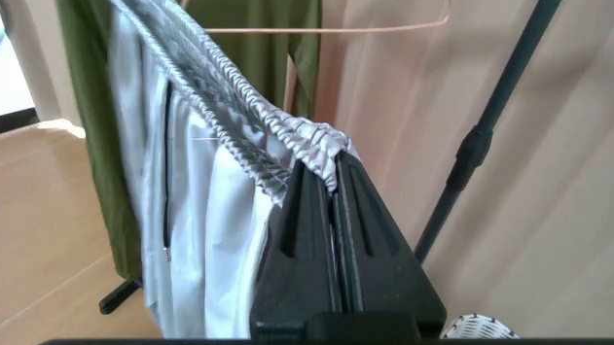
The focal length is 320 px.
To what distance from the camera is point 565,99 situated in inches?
23.44

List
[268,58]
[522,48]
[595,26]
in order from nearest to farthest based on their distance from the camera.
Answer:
[522,48]
[595,26]
[268,58]

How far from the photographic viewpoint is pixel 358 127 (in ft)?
2.627

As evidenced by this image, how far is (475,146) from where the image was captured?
1.283 feet

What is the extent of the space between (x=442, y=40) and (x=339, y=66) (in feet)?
0.731

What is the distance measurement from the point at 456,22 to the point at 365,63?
0.193 metres

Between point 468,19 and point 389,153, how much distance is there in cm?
33.1

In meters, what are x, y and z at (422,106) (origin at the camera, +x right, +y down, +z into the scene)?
(0.257, -0.147, 0.705)

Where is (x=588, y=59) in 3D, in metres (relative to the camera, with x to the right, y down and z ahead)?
(0.491, -0.198, 0.552)

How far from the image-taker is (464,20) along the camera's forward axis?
58.7 cm

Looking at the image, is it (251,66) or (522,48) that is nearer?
(522,48)

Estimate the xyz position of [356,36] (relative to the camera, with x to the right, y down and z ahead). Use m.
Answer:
(0.107, -0.294, 0.684)

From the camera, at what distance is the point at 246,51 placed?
0.687m

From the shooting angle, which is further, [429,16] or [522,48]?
[429,16]

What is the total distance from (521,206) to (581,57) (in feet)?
1.110

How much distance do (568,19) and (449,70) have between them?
7.70 inches

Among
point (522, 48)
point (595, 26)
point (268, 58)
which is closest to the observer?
point (522, 48)

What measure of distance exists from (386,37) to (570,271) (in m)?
0.710

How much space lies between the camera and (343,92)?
0.767 m

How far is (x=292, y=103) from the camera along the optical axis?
826 millimetres

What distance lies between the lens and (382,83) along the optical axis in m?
0.715

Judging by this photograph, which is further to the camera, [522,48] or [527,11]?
[527,11]

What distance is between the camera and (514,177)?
710 mm
